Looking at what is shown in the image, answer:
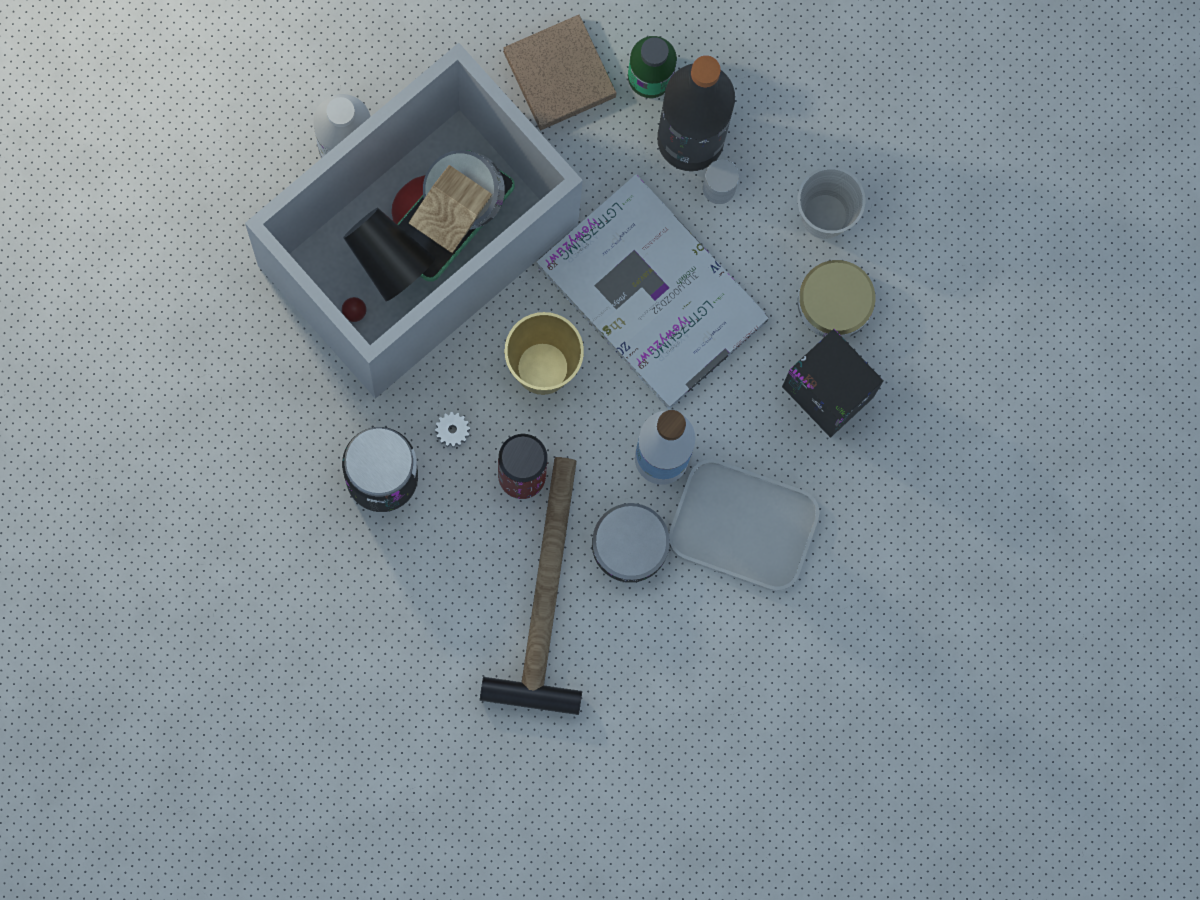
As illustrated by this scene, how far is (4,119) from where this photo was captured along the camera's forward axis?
13.535ft

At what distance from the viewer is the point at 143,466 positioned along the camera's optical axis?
13.348 feet

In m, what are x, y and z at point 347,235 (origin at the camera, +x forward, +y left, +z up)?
(3.942, 0.270, 0.230)

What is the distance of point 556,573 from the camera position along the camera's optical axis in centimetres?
404.1

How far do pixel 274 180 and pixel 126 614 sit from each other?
51.4 centimetres

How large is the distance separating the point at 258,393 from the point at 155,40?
0.421 meters

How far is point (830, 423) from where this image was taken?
158.82 inches

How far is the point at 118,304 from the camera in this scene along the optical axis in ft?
13.439

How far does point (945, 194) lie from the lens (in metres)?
4.143

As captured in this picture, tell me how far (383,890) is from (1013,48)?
118.2 centimetres

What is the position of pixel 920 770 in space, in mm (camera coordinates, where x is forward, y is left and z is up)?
(4041, -352, -352)

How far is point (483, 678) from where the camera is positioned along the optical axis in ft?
13.194

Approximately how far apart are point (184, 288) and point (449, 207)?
0.365 m

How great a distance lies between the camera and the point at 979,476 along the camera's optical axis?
4.094 meters
